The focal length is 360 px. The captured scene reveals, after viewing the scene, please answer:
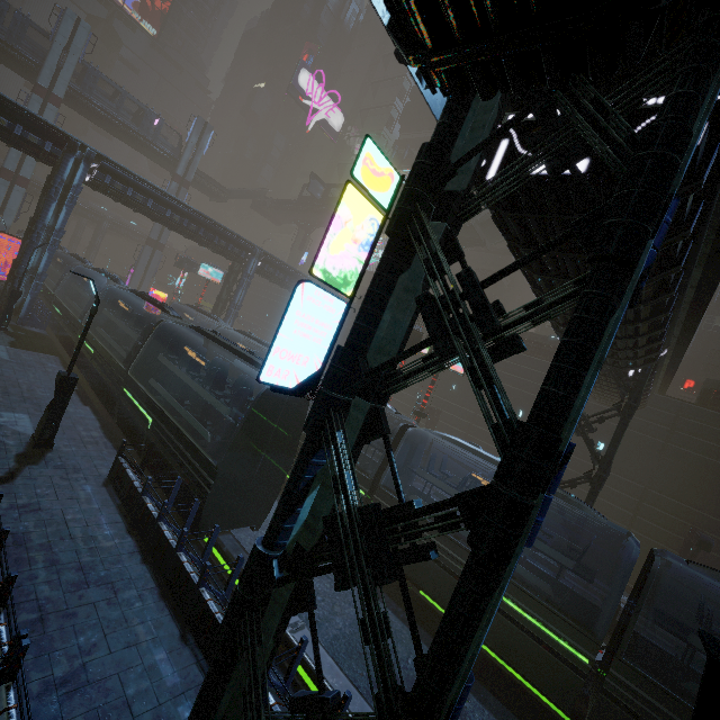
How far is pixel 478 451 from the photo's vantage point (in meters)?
13.6

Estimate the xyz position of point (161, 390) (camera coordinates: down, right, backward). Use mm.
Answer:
(1166, -7485, -13570)

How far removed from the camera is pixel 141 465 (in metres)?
12.0

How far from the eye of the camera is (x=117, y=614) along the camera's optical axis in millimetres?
7219

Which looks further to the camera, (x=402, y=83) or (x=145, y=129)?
(x=402, y=83)

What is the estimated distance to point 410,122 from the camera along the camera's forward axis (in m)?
59.3

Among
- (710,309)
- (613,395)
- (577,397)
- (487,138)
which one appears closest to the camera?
(577,397)

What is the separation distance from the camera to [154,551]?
895cm

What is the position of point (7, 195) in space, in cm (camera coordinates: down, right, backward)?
(-1674, -3582, -3656)

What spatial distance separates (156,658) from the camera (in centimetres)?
671

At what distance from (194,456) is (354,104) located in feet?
283

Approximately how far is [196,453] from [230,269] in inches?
1068

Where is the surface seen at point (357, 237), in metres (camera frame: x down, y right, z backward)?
(-1.55, -0.04, -4.56)

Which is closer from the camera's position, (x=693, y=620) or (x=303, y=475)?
(x=303, y=475)

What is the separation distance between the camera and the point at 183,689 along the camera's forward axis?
6.40m

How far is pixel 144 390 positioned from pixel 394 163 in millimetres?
58930

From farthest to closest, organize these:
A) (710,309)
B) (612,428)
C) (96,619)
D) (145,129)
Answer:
(145,129), (710,309), (612,428), (96,619)

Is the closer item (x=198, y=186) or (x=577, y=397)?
(x=577, y=397)

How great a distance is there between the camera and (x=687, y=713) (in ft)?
27.7

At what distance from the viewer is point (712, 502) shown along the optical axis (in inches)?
844

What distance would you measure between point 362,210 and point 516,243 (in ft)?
15.0

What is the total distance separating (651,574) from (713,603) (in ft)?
60.4

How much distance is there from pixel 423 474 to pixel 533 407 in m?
11.1
